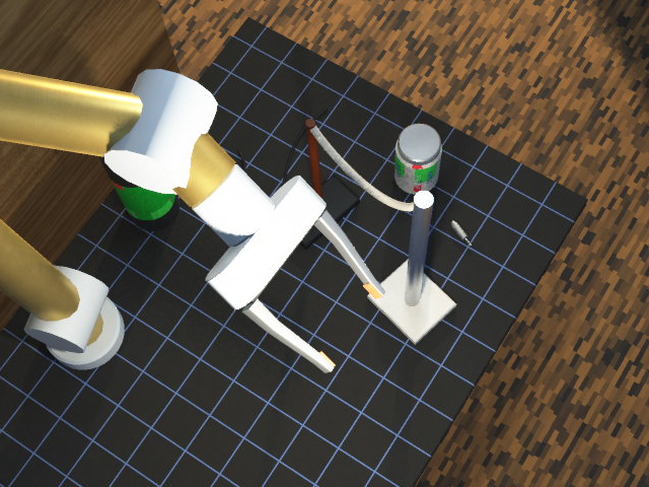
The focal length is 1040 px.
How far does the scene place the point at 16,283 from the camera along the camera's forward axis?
122.6 centimetres

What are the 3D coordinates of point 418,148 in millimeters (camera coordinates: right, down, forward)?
(130, -132, 1442)

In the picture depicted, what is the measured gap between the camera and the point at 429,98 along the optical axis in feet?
7.778

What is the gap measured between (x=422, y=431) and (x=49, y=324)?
514 millimetres

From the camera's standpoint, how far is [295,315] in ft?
4.828

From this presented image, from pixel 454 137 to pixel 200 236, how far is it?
16.19 inches

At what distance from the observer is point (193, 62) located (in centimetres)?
243.3

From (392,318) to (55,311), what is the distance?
1.504ft

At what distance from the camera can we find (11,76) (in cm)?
93.0

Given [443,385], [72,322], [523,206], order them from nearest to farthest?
1. [72,322]
2. [443,385]
3. [523,206]

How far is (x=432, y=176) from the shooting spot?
148.8 centimetres

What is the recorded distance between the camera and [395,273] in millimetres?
1473

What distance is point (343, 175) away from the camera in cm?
155.2

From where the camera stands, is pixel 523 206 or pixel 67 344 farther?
pixel 523 206

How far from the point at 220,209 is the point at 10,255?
1.085 feet

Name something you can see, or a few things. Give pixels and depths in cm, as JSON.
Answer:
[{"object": "jar", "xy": [418, 158], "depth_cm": 143.6}]

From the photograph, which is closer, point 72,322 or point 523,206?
point 72,322

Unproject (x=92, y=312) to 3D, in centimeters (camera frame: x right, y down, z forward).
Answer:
(-30.5, 9.1, 136.0)
